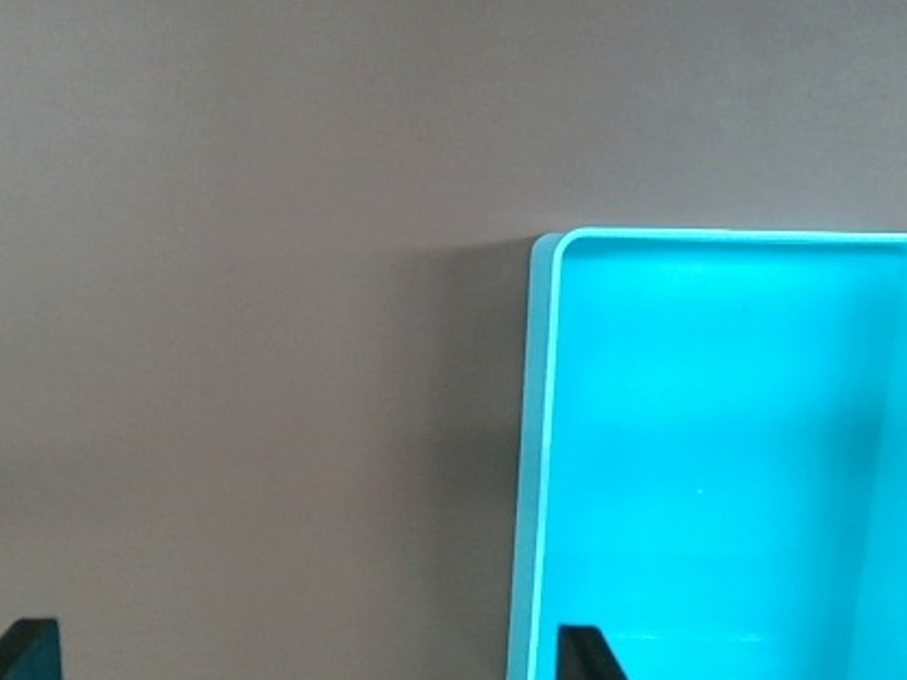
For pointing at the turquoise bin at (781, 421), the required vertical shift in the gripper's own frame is down.
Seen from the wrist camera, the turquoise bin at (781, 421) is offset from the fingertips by 261 millimeters to the right.
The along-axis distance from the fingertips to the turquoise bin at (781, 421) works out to 338 millimeters.
